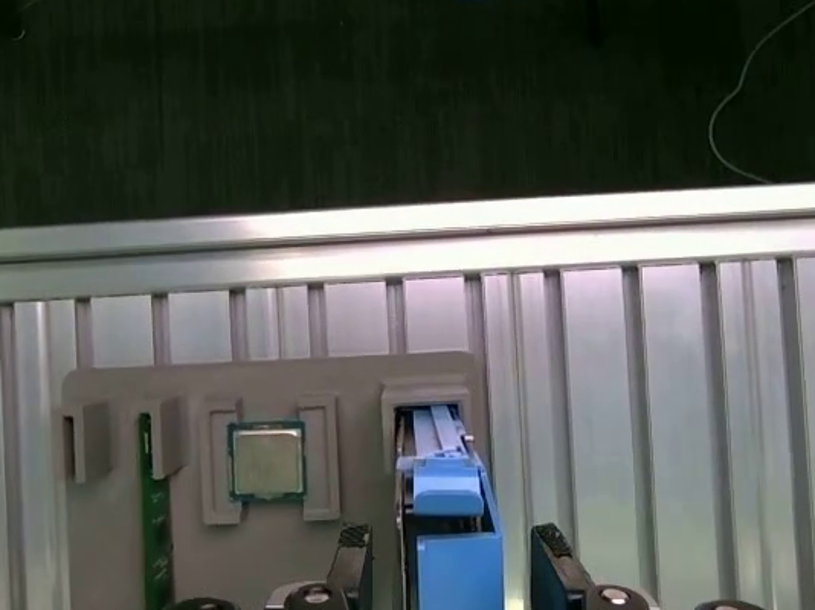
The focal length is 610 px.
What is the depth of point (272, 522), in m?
0.29
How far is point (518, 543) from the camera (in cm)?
29.8
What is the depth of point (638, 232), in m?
0.30
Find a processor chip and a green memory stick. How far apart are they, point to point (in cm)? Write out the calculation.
Processor chip: at (266, 461), depth ≈ 28.1 cm
Green memory stick: at (157, 528), depth ≈ 27.8 cm
Gap in the image plane ≈ 5.9 cm
Depth gap = 28.1 - 27.8 = 0.3 cm
Total distance = √(gap in the image plane² + depth gap²) = √(5.9² + 0.3²) = 5.9 cm
